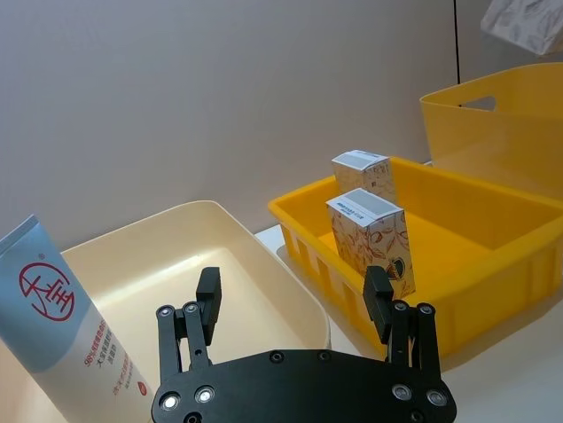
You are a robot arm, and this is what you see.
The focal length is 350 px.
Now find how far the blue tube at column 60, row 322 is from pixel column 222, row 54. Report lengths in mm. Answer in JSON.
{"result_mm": 346}
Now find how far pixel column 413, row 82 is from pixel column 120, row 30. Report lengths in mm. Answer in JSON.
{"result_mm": 413}
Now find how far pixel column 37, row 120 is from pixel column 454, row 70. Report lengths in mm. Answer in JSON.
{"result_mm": 588}
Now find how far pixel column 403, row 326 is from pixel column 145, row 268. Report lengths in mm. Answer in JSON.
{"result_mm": 386}
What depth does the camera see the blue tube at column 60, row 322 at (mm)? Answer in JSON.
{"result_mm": 194}
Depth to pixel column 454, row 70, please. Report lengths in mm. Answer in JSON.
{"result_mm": 559}
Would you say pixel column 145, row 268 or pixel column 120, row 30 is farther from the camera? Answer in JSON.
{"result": "pixel column 145, row 268"}
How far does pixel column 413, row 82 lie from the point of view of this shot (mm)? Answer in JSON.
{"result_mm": 537}
